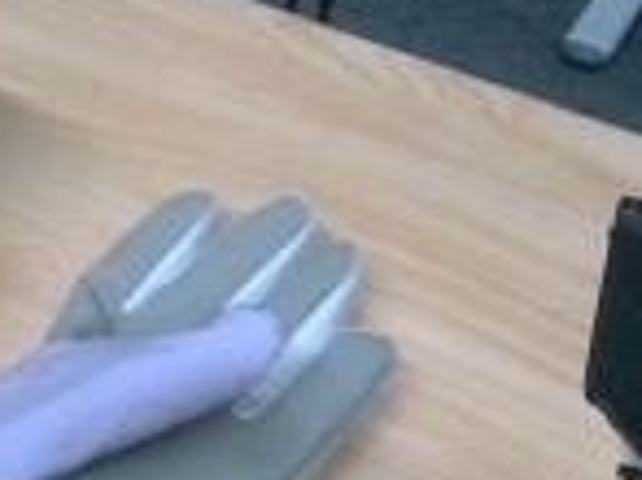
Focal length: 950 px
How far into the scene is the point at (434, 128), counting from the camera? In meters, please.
0.437
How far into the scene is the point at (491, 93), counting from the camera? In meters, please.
0.455
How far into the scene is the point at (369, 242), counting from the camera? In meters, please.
0.390
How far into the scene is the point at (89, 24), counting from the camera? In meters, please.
0.469
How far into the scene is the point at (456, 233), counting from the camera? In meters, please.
0.397
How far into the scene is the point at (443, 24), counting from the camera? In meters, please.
1.498
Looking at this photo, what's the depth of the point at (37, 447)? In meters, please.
0.269
